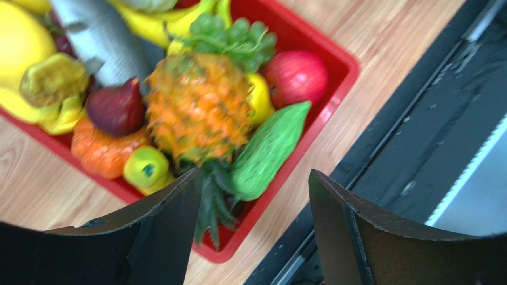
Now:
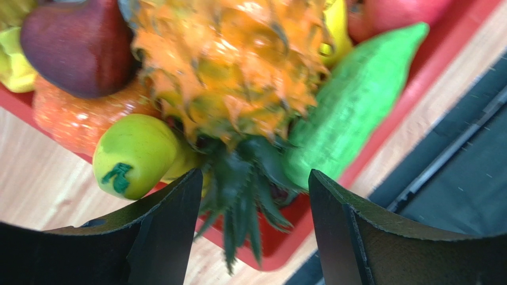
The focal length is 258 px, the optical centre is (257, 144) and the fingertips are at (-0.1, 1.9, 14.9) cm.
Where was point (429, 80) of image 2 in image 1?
[315, 132]
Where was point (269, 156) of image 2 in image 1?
[219, 172]
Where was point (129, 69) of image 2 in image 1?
[140, 123]
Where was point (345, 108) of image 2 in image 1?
[265, 146]
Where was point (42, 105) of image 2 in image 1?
[80, 141]
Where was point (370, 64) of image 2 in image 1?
[279, 121]
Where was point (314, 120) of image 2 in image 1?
[248, 154]
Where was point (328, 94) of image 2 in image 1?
[256, 138]
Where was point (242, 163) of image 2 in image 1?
[205, 176]
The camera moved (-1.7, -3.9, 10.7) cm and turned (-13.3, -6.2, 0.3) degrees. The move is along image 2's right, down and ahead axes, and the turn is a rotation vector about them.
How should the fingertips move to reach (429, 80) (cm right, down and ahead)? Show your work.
Same point in image 1: (315, 132)
Lens distortion: small
Without the rotation = (315, 132) rotated by (13.3, 6.2, -0.3) degrees = (348, 68)
Parallax in x = 348 - 429 = -81 px
Pixels from centre = 348 - 257 = 91 px
Depth = (focal length * move right - pixels from centre * move ahead) / parallax = (258 * (-1.7) - 91 * 10.7) / (-81) = (-438.6 - 973.7) / (-81) = -1412.3 / (-81) = 17.4 cm
Right of the camera ~ 11.8 cm
Down from the camera ~ -4.4 cm
From the fingertips = (right, down, depth) - fingertips = (11.8, -4.4, 17.4) - (-0.1, 1.9, 14.9) = (11.9, -6.3, 2.5) cm
If I closed now, would that point be between the fingertips? no
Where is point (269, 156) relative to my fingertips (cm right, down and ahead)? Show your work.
Same point in image 1: (219, 172)
Lens distortion: small
Without the rotation = (219, 172) rotated by (13.3, 6.2, -0.3) degrees = (247, 112)
Parallax in y = 112 - 156 = -44 px
Pixels from centre = 112 - 144 = -32 px
Depth = (focal length * move down - pixels from centre * move ahead) / parallax = (258 * (-3.9) - (-32) * 10.7) / (-44) = (-1006.2 - (-342.4)) / (-44) = -663.8 / (-44) = 15.1 cm
Right of the camera = (x - centre x) * depth / focal length = (269 - 257) * 15.1 / 258 = 0.7 cm
Down from the camera = (y - centre y) * depth / focal length = (156 - 144) * 15.1 / 258 = 0.7 cm
From the fingertips = (right, down, depth) - fingertips = (0.7, 0.7, 15.1) - (-0.1, 1.9, 14.9) = (0.8, -1.2, 0.2) cm
If I closed now, would that point be between the fingertips? maybe
